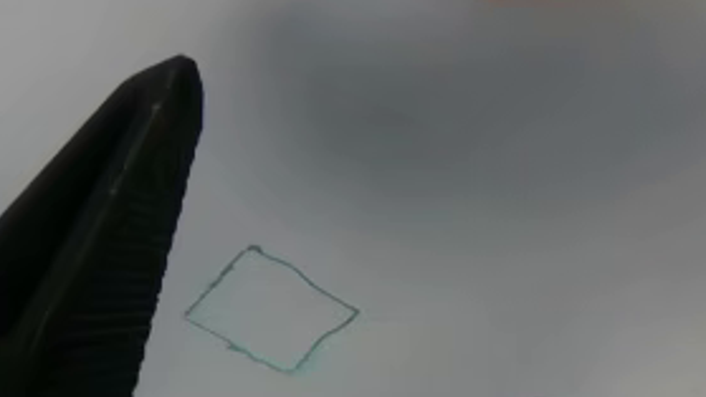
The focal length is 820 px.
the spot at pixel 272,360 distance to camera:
25.9 centimetres
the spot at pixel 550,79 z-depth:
19.3 centimetres
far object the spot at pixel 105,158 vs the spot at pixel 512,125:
the spot at pixel 512,125
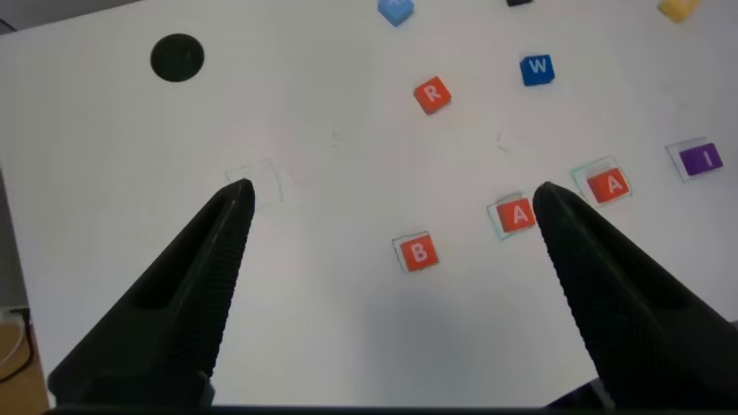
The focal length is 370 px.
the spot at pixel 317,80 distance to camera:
41.8 centimetres
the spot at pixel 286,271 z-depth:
38.1 centimetres
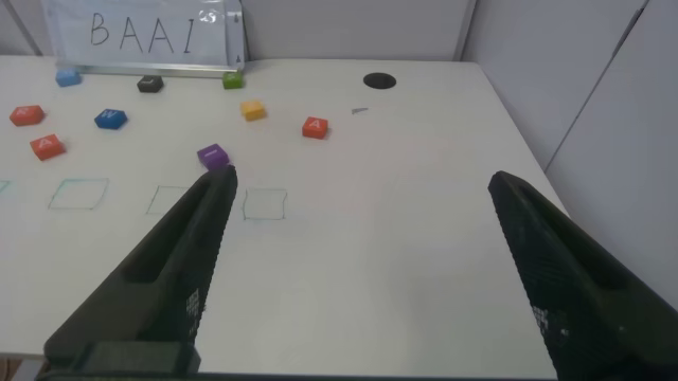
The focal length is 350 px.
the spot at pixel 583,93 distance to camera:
41.5 centimetres
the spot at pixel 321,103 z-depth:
56.5 centimetres
